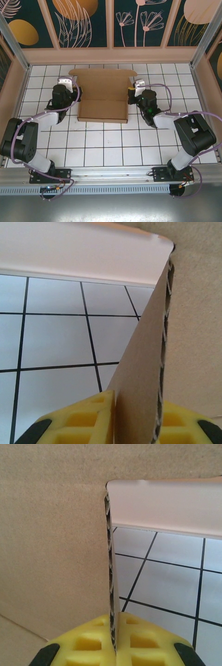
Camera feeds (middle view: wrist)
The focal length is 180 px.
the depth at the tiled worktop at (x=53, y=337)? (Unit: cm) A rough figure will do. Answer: 28
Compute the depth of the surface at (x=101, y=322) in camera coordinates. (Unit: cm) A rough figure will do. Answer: 33
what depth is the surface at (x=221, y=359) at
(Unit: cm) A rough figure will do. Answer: 13
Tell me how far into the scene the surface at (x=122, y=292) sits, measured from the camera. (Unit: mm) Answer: 400
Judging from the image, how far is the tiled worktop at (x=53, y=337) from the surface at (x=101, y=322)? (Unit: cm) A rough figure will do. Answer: 9
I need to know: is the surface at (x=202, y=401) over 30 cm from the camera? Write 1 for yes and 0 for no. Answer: 0
